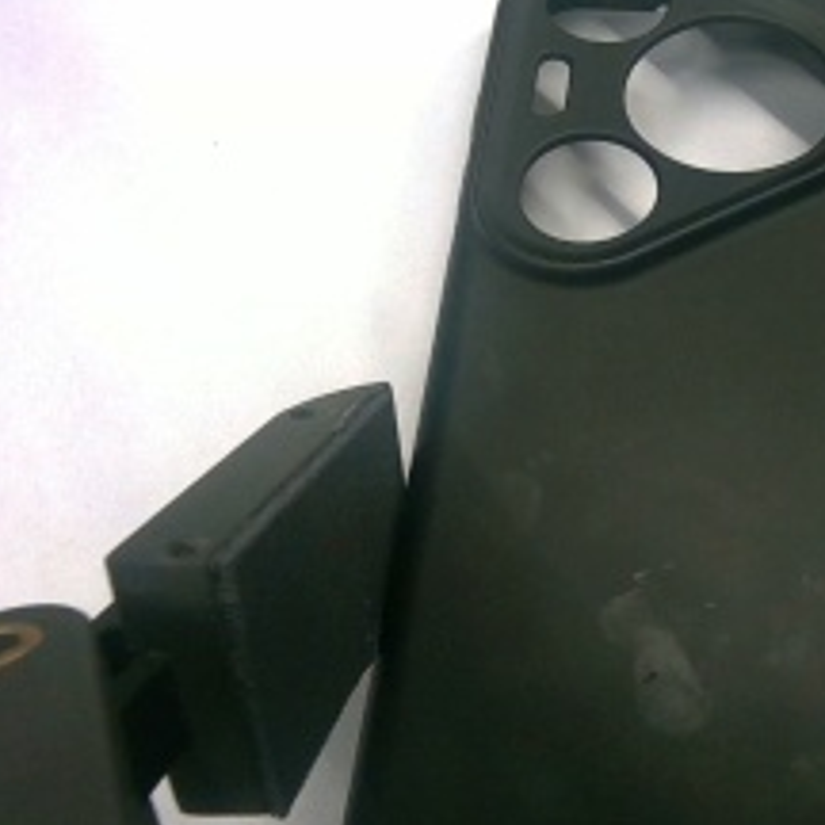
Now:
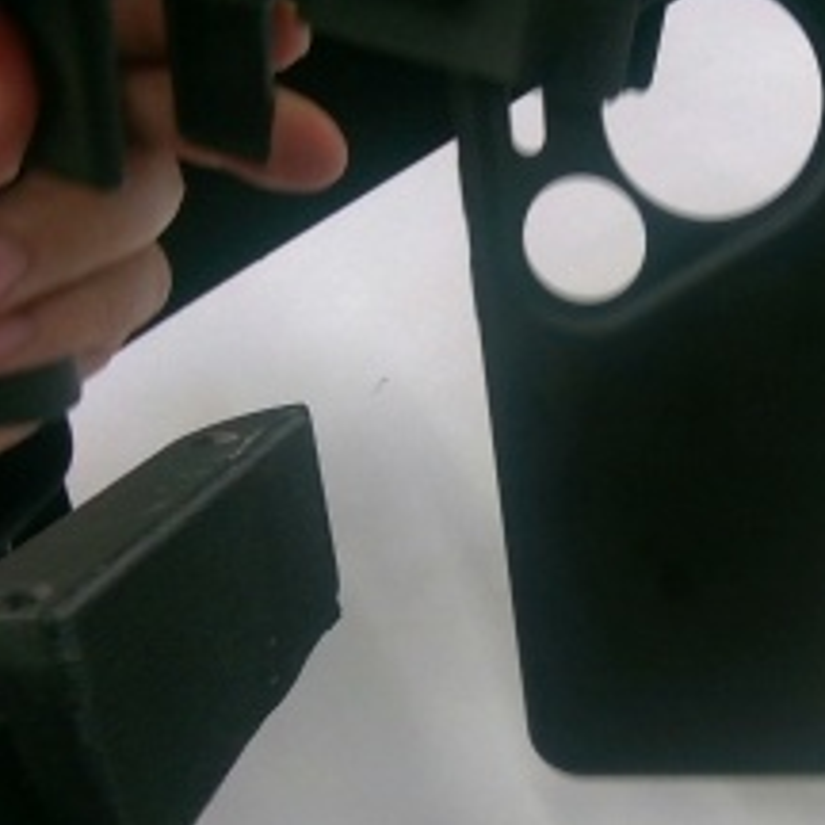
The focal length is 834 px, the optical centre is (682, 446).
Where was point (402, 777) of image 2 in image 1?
out of view
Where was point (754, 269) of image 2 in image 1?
moved
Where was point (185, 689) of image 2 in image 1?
on the gripper
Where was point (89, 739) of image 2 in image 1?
on the gripper
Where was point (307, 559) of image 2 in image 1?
on the gripper
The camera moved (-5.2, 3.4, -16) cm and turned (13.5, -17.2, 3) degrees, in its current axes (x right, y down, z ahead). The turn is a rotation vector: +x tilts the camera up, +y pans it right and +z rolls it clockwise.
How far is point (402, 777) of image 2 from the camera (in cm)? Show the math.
Match in image 1: out of view, so can't triangulate
Depth ≈ 23.0 cm
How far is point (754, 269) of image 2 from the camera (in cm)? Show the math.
Match in image 1: it moved, so can't triangulate
Depth ≈ 12.6 cm
